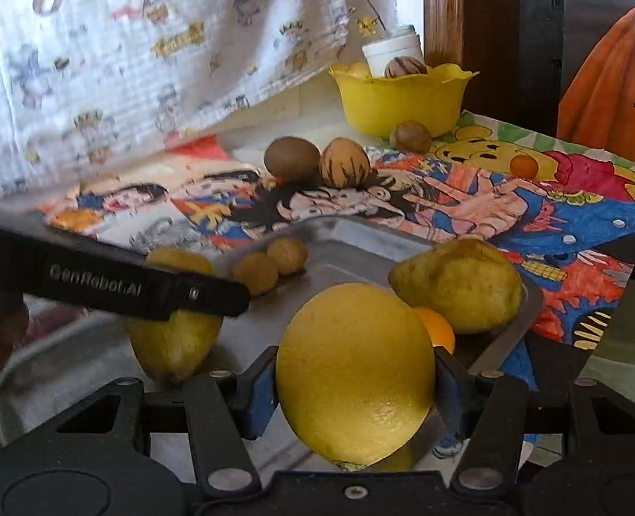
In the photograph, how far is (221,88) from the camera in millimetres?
522

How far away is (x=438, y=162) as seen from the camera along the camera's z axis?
17.51 inches

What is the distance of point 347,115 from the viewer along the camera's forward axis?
0.595 m

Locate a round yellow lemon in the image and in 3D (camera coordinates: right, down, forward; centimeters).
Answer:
(355, 374), at (0.9, 3.0, 10.6)

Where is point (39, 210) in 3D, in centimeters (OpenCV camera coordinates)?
(-33.6, -5.5, 43.4)

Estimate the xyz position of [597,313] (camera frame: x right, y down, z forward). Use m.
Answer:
(0.172, 0.035, 0.221)

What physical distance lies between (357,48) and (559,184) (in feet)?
1.261

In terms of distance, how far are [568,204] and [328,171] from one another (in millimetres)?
232

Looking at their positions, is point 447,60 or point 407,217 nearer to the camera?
point 407,217

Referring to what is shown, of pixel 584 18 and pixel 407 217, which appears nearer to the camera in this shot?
pixel 407 217

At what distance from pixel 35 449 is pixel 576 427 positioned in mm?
97

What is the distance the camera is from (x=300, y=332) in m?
0.117

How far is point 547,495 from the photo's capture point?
0.154 feet

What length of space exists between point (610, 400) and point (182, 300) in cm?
15.2

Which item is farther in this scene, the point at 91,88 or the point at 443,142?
the point at 443,142

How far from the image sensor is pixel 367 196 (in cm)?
41.4

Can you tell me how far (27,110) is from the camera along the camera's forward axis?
0.367 m

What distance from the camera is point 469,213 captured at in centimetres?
36.1
